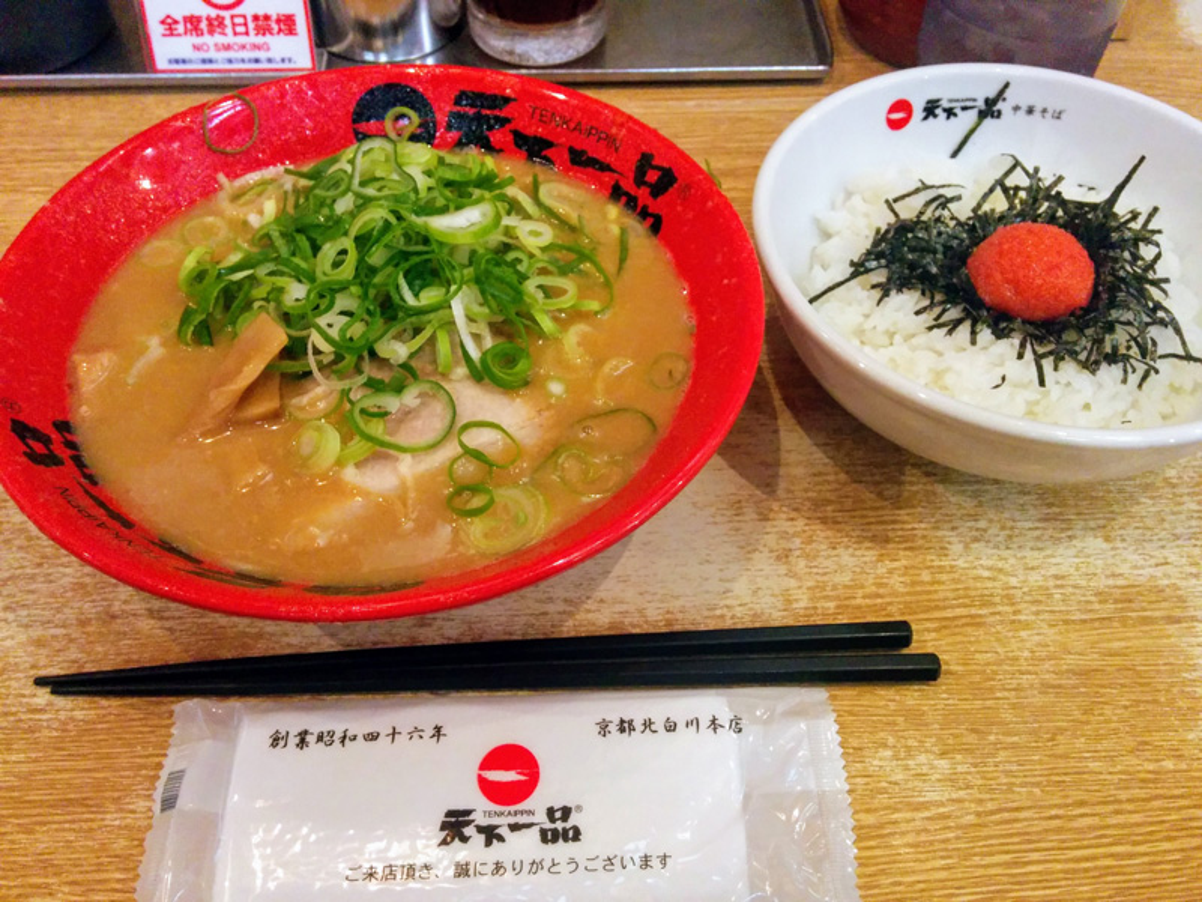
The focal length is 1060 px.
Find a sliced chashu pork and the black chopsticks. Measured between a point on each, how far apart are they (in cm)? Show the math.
Sliced chashu pork: pixel (440, 456), depth ≈ 27.5 cm
Black chopsticks: pixel (552, 666), depth ≈ 26.2 cm
Gap in the image plane ≈ 6.0 cm
Depth gap = 27.5 − 26.2 = 1.3 cm
Straight-line distance = √(gap in the image plane² + depth gap²) = √(6.0² + 1.3²) = 6.1 cm
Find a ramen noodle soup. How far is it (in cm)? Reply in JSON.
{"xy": [379, 366], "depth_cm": 28.3}
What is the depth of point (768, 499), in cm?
30.4
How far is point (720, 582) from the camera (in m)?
0.29
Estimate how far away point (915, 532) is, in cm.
29.7
